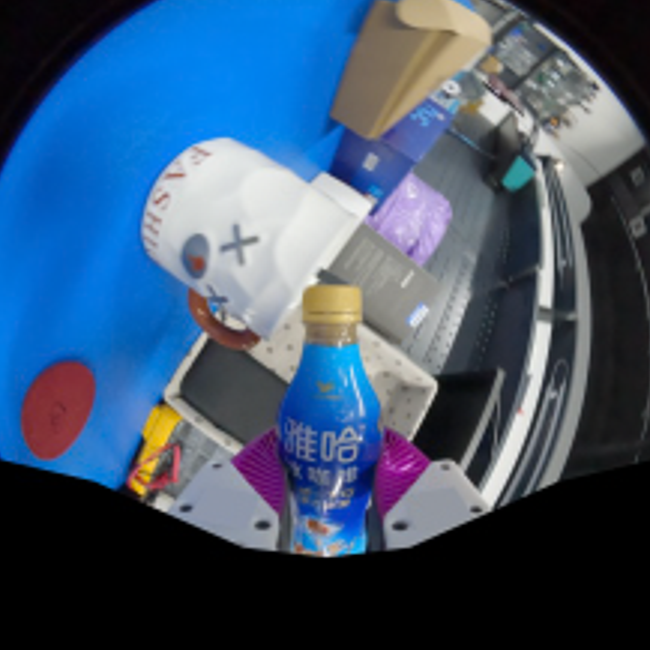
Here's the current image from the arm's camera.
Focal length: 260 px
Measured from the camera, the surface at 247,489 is 0.078m away.
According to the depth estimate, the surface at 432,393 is 0.393m from the camera.
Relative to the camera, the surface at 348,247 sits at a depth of 0.422m.
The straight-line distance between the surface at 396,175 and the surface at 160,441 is 0.482m.
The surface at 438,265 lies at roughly 0.770m from the camera.
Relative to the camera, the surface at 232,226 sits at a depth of 0.093m.
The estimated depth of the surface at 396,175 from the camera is 0.303m.
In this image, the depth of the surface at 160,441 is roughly 0.273m.
